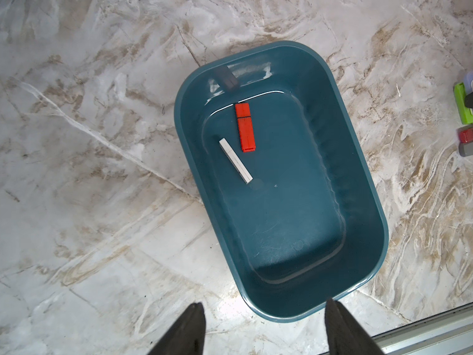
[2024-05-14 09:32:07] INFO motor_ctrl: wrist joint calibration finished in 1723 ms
Given the wrist camera frame, should the end effector be moved up or down to point directly at the spot seen at (x=465, y=103)? Answer: up
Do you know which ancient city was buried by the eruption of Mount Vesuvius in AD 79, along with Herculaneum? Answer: Pompeii
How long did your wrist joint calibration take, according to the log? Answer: The wrist joint calibration took 1723 ms.
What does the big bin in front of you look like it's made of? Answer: Plastic
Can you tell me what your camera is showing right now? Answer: I'm looking down at a teal bin on a marble-patterned surface, with a few small items inside, including a narrow red piece and a thin white stick.
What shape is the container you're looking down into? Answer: A rounded rectangle
